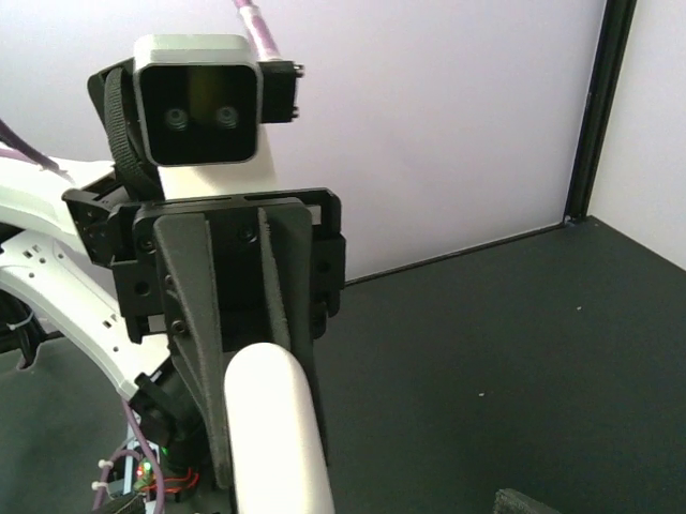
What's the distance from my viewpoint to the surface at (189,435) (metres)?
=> 0.450 m
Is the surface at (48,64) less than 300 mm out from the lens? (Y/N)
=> N
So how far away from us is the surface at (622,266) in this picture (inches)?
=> 30.5 in
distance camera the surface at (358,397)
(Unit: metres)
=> 0.593 m
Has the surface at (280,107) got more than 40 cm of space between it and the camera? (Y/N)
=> N
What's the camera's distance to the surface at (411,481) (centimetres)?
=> 49.7 cm
